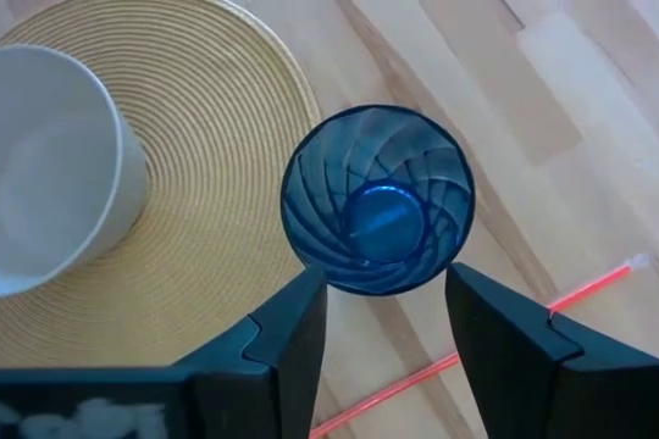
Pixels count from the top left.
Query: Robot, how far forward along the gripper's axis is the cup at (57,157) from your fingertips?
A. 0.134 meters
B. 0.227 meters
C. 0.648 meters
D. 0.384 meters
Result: B. 0.227 meters
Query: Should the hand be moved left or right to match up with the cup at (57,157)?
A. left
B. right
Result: A. left
